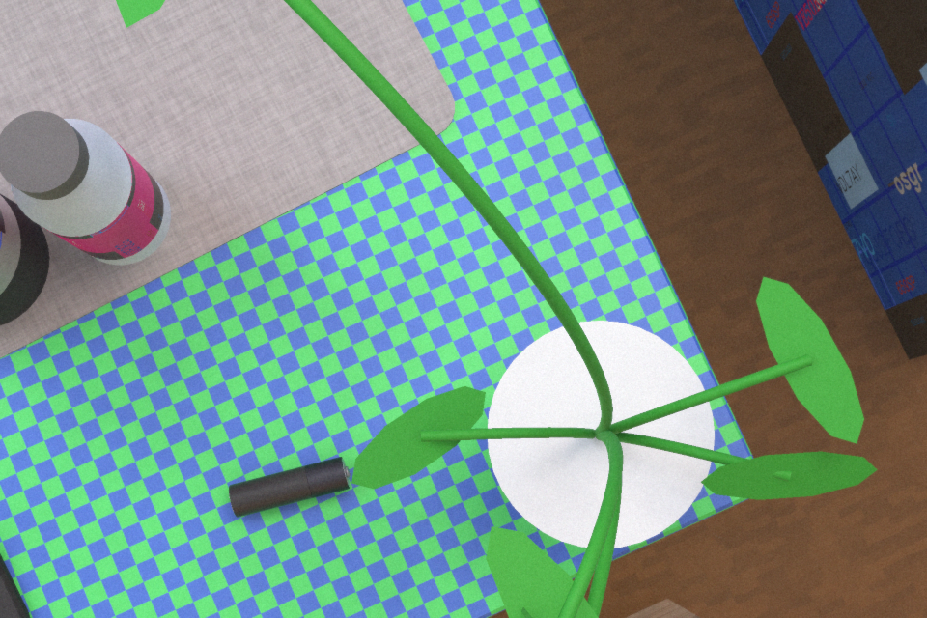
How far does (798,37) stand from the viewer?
49.90 inches

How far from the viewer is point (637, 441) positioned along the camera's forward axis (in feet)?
1.650

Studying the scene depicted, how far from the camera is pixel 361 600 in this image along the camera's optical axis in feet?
1.961

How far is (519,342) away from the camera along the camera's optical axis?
0.611 metres

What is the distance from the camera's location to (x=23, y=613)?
1.938 feet

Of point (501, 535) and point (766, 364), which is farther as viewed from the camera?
point (766, 364)

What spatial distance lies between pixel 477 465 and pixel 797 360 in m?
0.185

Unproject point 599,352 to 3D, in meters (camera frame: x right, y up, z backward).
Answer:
(0.052, -0.017, -0.533)

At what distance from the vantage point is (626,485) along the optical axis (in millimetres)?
526

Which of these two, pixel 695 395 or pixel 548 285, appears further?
pixel 695 395

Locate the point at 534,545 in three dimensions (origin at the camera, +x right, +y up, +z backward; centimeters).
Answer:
(1.8, -6.1, -35.9)

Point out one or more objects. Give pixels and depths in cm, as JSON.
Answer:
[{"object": "bottle", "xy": [83, 187], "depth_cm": 51.4}]

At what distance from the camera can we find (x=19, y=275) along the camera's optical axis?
581 mm

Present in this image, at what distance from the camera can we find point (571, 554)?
0.600 m

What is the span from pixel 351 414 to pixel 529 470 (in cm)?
11.1

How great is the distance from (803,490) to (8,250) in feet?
1.061

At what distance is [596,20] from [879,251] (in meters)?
0.360

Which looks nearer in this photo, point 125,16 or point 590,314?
point 125,16
